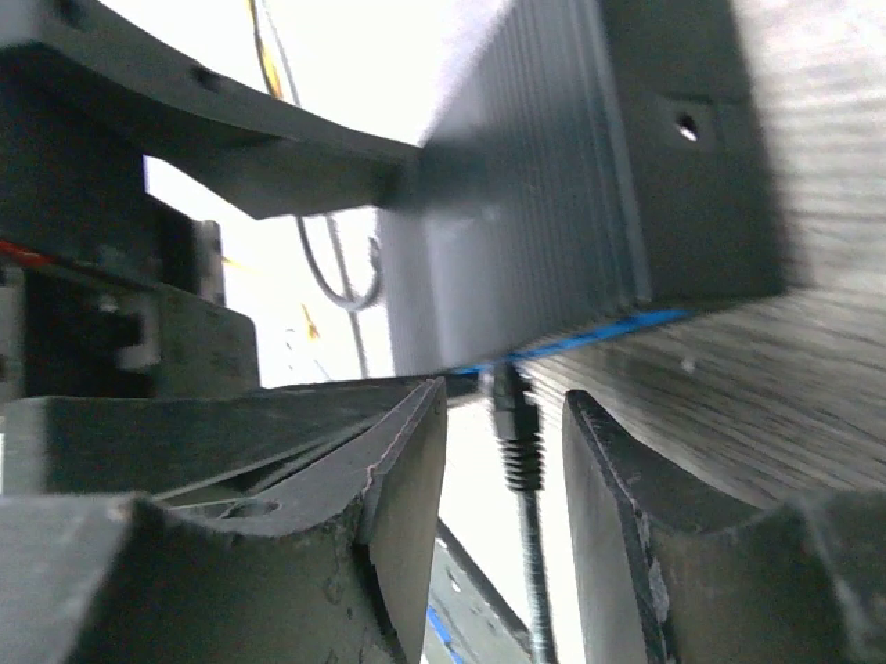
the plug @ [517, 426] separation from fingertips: 0.3 inches.
